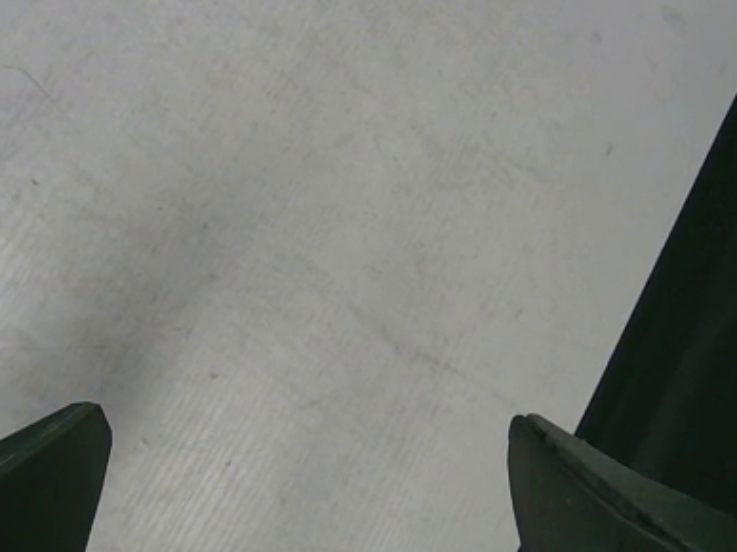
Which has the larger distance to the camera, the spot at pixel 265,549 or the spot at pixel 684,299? I think the spot at pixel 684,299.
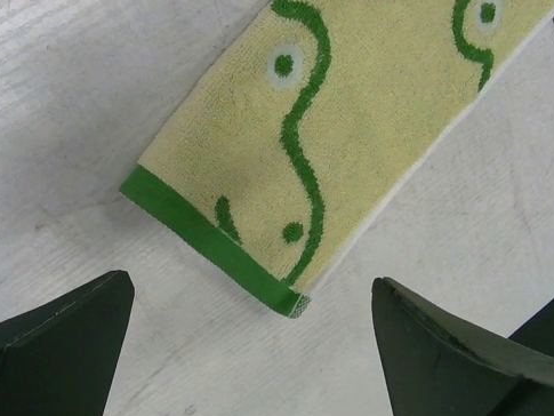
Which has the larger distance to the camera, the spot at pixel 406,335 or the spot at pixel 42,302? I think the spot at pixel 42,302.
